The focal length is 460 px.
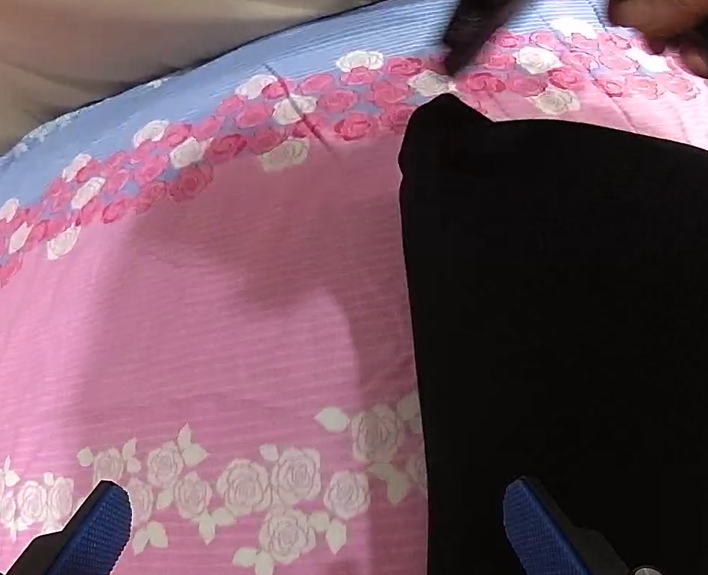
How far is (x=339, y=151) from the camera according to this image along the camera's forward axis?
0.956 ft

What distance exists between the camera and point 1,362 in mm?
267

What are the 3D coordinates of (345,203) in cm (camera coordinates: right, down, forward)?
(-0.5, -4.9, 26.4)

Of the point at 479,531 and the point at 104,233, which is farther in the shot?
the point at 104,233

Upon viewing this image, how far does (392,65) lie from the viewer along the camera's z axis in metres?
0.34

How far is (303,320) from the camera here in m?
0.23

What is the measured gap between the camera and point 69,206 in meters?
0.35

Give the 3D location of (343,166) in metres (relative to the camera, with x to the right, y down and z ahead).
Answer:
(-0.006, -0.075, 0.282)

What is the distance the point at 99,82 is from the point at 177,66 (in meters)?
0.09

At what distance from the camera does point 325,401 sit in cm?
20.0

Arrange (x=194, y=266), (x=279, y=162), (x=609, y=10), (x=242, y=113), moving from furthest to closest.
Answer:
(x=242, y=113)
(x=279, y=162)
(x=194, y=266)
(x=609, y=10)

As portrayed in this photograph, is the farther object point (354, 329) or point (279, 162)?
point (279, 162)

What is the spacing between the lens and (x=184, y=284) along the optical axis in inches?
10.20

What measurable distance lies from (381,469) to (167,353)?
0.432ft

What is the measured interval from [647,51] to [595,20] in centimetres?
5.8

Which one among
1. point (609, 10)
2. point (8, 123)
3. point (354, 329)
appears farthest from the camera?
point (8, 123)

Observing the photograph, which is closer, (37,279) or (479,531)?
(479,531)

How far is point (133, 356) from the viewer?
0.24 meters

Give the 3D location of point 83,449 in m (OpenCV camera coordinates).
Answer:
(-0.150, 0.086, 0.212)

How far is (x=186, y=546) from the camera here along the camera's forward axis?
174mm

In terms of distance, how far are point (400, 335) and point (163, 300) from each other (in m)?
0.14

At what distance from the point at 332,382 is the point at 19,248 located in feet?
1.10

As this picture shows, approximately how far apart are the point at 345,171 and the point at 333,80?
4.43 inches
